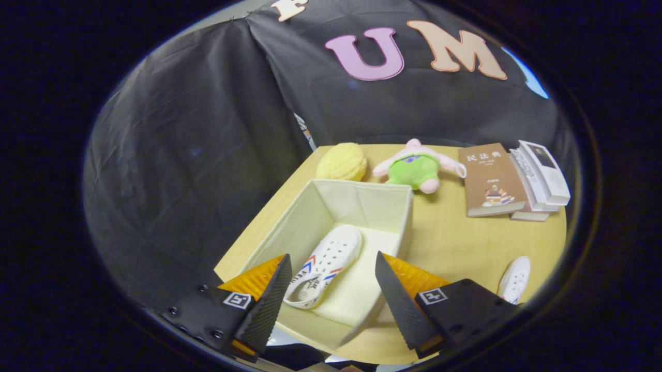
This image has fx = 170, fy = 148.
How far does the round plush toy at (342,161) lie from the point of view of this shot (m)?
~0.506 metres.
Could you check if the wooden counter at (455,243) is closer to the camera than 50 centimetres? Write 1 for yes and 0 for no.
1
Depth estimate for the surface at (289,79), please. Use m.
~0.646 metres.
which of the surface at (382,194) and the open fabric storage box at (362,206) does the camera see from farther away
The open fabric storage box at (362,206).
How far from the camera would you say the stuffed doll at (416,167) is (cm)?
~36.5 centimetres.
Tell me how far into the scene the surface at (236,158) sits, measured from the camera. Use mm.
~618 millimetres.
